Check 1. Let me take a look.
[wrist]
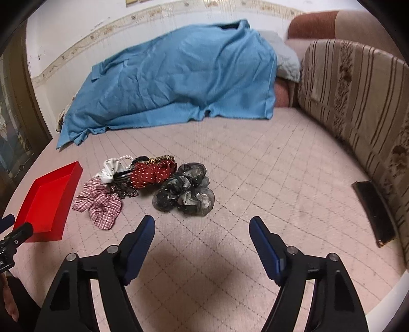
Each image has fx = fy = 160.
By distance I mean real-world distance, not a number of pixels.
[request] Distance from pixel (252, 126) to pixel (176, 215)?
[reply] approximately 32.7 cm
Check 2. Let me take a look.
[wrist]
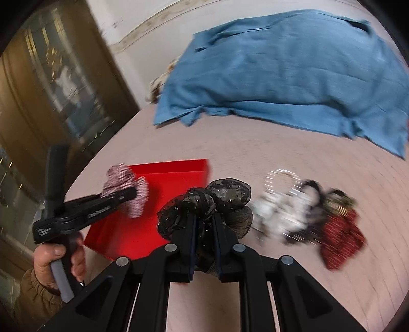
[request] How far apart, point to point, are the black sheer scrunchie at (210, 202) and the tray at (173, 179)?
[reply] approximately 23.1 cm
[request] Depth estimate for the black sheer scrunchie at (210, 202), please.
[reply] approximately 12.3 cm
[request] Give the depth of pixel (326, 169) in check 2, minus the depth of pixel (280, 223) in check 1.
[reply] 3.9 cm
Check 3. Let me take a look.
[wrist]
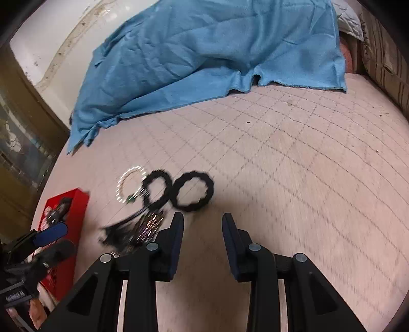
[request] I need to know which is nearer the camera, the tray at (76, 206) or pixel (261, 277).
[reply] pixel (261, 277)
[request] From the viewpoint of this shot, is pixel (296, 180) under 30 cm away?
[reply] yes
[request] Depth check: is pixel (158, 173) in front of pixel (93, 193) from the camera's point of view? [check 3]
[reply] yes
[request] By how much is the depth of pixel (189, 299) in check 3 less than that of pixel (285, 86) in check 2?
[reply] 22.3 cm
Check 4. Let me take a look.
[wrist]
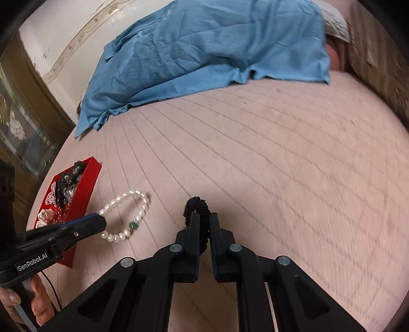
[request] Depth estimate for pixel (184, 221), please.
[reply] approximately 17.1 cm
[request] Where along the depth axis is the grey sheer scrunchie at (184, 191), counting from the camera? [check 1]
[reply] approximately 21.9 cm
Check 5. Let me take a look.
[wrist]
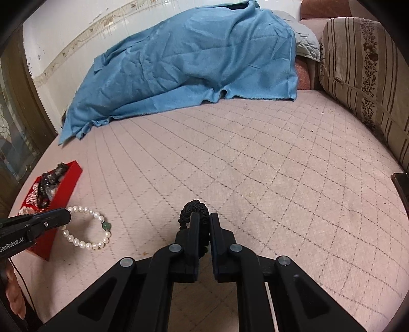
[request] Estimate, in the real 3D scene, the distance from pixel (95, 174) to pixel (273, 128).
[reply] approximately 37.3 cm
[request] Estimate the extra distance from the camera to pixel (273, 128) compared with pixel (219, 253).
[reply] approximately 19.1 cm
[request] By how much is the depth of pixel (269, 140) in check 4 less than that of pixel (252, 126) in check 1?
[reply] 22.0 cm
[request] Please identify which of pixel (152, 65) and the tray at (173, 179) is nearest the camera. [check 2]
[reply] the tray at (173, 179)
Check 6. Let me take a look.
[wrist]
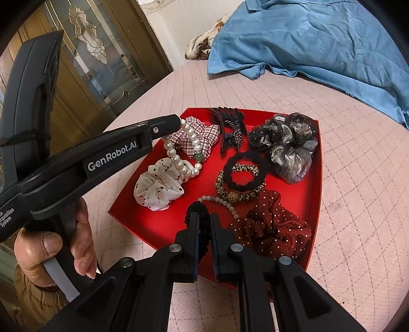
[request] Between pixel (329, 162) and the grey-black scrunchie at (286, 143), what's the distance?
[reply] approximately 8.6 cm
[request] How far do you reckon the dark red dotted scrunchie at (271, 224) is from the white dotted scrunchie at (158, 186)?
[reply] approximately 12.5 cm
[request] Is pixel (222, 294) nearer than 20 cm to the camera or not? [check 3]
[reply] yes
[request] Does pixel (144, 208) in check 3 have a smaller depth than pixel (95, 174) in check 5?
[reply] yes
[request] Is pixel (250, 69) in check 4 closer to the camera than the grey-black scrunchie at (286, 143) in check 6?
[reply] no
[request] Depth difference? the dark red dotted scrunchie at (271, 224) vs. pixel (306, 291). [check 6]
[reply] approximately 8.4 cm
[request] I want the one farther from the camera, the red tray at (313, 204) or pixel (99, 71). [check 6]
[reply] pixel (99, 71)
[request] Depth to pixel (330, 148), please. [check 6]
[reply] approximately 17.7 cm
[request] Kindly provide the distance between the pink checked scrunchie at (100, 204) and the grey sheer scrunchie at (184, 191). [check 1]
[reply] approximately 14.9 cm
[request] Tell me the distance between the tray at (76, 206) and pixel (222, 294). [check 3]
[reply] approximately 29.0 cm
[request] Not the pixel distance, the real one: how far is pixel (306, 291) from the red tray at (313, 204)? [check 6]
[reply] approximately 11.6 cm
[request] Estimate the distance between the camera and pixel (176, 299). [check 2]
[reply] approximately 17.6 cm
